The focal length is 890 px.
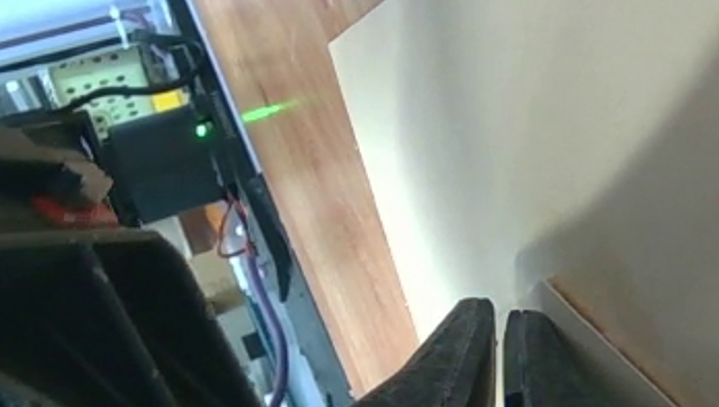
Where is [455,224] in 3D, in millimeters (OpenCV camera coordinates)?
(20, 4, 178)

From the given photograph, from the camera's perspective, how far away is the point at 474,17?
133mm

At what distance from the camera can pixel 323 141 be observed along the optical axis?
0.293 m

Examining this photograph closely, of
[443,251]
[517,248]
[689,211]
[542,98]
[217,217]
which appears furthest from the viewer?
[217,217]

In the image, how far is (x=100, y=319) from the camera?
16.9 cm

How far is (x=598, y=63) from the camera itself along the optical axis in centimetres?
10.1

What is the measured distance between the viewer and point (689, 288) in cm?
9.8

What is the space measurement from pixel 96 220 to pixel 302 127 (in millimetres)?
143

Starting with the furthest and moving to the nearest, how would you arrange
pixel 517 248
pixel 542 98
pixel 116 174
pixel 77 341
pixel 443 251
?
1. pixel 116 174
2. pixel 443 251
3. pixel 77 341
4. pixel 517 248
5. pixel 542 98

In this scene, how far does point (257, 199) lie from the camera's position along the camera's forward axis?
1.741 feet

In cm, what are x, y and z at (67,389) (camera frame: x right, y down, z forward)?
(-4.8, 3.1, 16.1)

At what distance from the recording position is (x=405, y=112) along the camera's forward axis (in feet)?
0.604

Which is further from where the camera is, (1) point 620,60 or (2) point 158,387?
(2) point 158,387

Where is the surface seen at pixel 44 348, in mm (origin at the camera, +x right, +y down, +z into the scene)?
(-53, 25, 167)

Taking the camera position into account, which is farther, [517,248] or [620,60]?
[517,248]

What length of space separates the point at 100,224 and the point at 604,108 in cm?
11.9

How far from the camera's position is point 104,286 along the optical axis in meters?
0.170

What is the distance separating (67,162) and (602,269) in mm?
111

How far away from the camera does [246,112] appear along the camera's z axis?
469 mm

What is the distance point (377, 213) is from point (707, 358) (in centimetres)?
15.7

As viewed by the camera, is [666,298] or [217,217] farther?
[217,217]

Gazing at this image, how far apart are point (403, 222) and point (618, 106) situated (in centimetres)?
12.1

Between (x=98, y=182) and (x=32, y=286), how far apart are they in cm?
3.0
